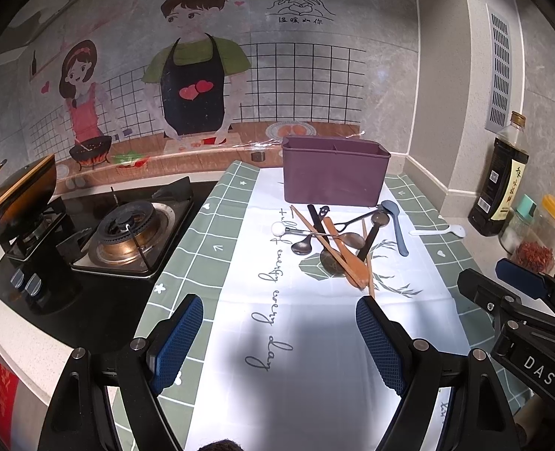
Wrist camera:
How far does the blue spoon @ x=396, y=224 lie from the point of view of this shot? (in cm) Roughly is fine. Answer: 36 cm
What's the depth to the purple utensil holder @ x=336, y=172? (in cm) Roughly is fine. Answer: 37 cm
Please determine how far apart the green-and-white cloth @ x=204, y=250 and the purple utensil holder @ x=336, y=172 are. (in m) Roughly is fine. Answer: 0.25 m
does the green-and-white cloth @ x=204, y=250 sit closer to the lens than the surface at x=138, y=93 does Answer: yep
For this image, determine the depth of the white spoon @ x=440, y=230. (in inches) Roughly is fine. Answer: 13 in
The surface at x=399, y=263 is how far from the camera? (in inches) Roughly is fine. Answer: 11 in
